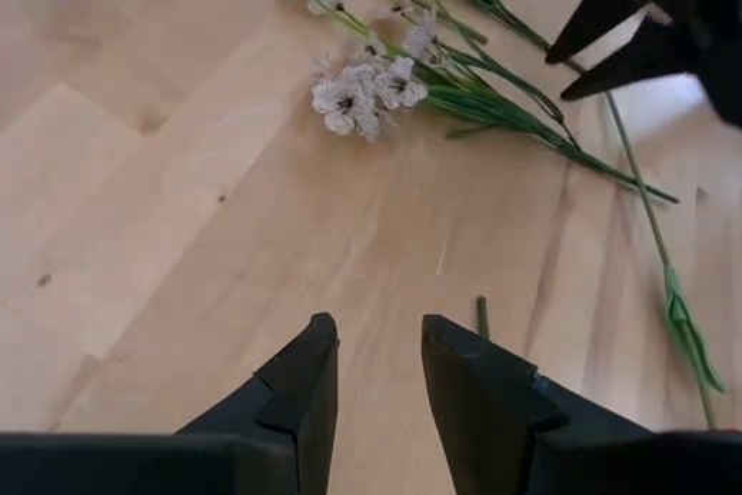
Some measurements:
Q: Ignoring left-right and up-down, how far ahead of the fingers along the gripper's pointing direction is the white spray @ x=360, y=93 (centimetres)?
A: Still 16.3 centimetres.
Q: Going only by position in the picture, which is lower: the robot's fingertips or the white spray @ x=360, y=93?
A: The robot's fingertips are lower in the picture.
